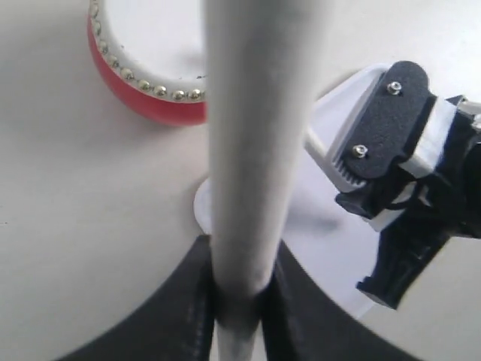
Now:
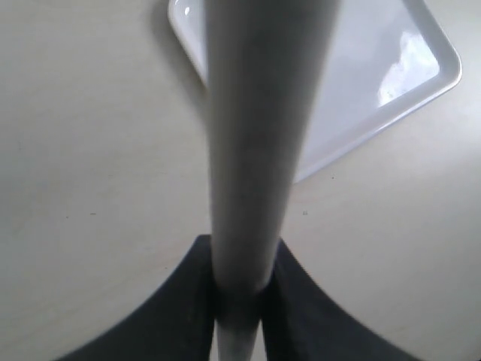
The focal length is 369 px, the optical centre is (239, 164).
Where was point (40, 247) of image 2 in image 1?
out of view
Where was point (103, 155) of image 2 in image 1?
hidden
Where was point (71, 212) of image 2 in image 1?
out of view
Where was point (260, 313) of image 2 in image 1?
on the gripper
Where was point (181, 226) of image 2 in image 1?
out of view
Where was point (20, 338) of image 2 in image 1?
out of view
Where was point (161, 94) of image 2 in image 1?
hidden
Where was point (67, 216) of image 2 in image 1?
out of view
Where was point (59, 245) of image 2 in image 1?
out of view
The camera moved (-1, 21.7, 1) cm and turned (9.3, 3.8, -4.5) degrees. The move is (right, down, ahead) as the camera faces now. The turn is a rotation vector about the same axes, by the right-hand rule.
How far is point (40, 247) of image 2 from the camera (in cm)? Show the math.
Same point in image 1: out of view, so can't triangulate
Depth by eye ≈ 26.2 cm
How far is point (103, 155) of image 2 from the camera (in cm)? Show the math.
Same point in image 1: hidden, so can't triangulate
Depth by eye ≈ 28.6 cm
